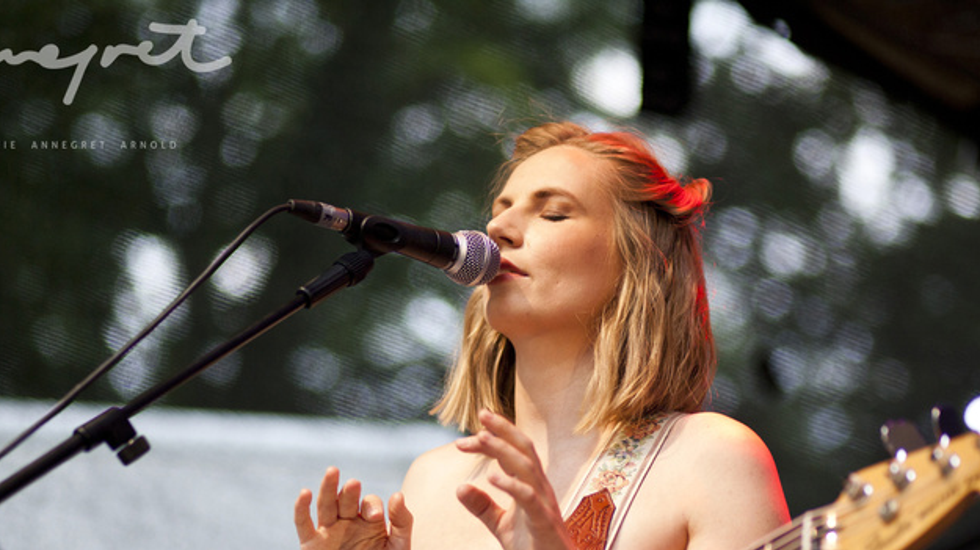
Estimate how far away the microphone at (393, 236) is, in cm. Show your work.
Edges: (287, 210), (498, 250)
Real size parallel to the image plane ≈ 17.5 cm
Size in pixels = √((498 − 287)² + (250 − 210)²) = 215 px
Focal length ≈ 3740 px
Distance from the camera = focal length × real size / size in pixels = 3740 × 17.5 / 215 = 304.4 cm
